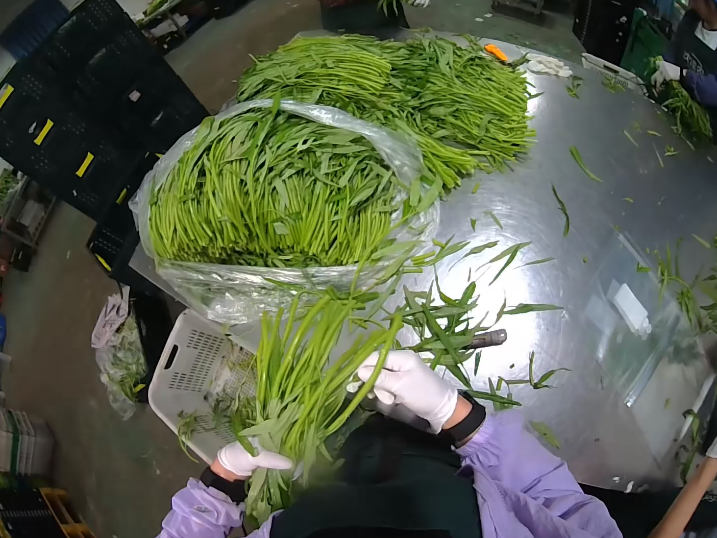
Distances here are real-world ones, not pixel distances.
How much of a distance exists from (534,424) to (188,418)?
41.04 inches

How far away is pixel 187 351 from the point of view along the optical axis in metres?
1.053

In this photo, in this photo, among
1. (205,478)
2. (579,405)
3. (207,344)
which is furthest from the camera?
(207,344)

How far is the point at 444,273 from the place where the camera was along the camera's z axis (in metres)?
0.624

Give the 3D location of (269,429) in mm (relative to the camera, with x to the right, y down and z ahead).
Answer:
(-99, 185, 317)

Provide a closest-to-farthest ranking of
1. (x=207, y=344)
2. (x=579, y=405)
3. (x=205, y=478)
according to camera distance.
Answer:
1. (x=205, y=478)
2. (x=579, y=405)
3. (x=207, y=344)

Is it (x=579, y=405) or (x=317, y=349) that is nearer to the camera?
(x=317, y=349)

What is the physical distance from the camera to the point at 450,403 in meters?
0.324

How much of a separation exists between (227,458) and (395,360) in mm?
259

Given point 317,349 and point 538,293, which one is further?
point 538,293

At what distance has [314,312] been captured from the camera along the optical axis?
0.371 metres

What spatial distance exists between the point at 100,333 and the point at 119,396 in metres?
0.425

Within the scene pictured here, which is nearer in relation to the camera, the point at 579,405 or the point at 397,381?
the point at 397,381

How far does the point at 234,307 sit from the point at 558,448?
0.748 m

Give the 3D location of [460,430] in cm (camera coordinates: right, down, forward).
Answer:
(12.6, 19.0, 32.5)

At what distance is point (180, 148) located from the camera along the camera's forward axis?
1.946 feet

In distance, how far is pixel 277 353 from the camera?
37.2cm

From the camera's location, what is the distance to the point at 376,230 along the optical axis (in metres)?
0.672

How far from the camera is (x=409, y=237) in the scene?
663mm

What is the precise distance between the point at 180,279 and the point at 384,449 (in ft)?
1.943

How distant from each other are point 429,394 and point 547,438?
0.355m

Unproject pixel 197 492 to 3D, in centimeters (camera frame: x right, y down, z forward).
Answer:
(-20.4, 29.7, 29.5)

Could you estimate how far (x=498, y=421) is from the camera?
0.324 m
